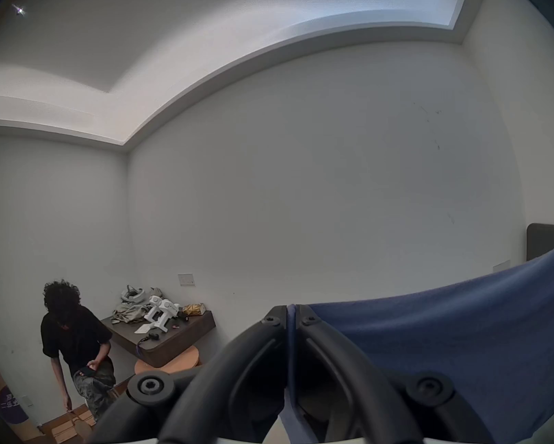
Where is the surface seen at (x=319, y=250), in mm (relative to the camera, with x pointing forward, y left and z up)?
(1000, -221, -150)

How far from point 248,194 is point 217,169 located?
0.299 m

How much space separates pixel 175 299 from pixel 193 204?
33.31 inches

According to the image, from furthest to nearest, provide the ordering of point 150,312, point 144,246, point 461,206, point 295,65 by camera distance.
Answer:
point 144,246 → point 150,312 → point 295,65 → point 461,206

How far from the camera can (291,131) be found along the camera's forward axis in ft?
3.388

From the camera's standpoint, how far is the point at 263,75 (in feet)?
3.571

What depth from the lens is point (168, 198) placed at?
1417mm

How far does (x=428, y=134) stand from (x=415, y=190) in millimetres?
331

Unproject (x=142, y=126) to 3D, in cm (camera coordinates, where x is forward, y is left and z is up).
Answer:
(135.4, 122.2, 84.9)

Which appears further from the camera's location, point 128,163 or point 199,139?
point 128,163

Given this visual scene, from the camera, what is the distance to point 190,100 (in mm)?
1241

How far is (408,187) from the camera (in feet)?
2.688

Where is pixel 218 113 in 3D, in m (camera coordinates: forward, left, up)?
(1.224, 0.430, 0.773)

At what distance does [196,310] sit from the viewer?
1.232m

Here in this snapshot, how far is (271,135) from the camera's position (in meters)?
1.080

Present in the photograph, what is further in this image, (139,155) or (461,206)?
(139,155)

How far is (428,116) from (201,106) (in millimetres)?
1556

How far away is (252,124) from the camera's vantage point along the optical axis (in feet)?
3.691

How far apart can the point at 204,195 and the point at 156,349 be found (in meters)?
1.023

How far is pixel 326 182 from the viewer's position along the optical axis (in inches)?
38.42

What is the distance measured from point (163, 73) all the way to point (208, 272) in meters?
1.863

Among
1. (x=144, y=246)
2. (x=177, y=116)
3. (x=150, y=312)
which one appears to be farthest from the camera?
(x=144, y=246)

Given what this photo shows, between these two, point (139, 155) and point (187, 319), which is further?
point (139, 155)
